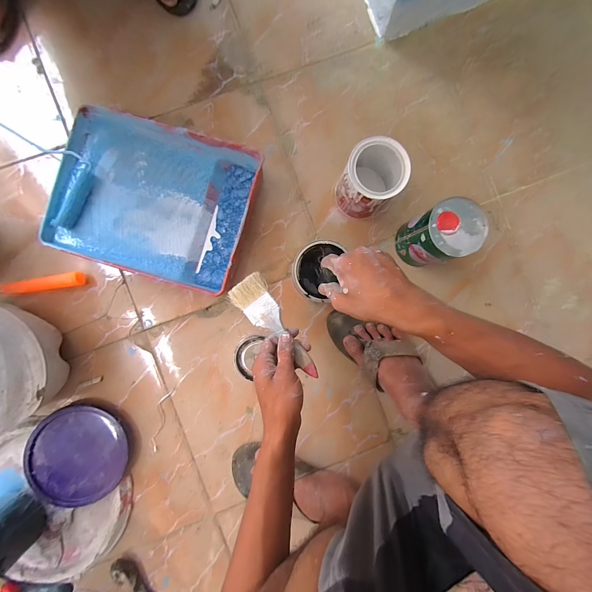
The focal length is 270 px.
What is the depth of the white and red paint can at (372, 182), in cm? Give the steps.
Edge pixels: (392, 138), (355, 218)
Actual size: about 16.5 cm
Size in the image = sqrt((392 - 355)^2 + (218 - 138)^2) = 88 px
Distance = focal length * actual size / size in the image = 270 * 16.5 / 88 = 50.6 cm
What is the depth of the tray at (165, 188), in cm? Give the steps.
Edge pixels: (58, 170), (244, 226)
Actual size: about 36.8 cm
Size in the image = sqrt((244 - 58)^2 + (226 - 170)^2) = 194 px
Distance = focal length * actual size / size in the image = 270 * 36.8 / 194 = 51.2 cm
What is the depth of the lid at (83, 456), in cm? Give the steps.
Edge pixels: (23, 455), (130, 455)
Actual size: about 20.6 cm
Size in the image = 130 - 23 = 107 px
Distance = focal length * actual size / size in the image = 270 * 20.6 / 107 = 52.0 cm
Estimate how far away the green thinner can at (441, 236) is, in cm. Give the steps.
Edge pixels: (395, 242), (488, 220)
Actual size: about 18.0 cm
Size in the image = sqrt((488 - 395)^2 + (242 - 220)^2) = 96 px
Distance = focal length * actual size / size in the image = 270 * 18.0 / 96 = 50.6 cm
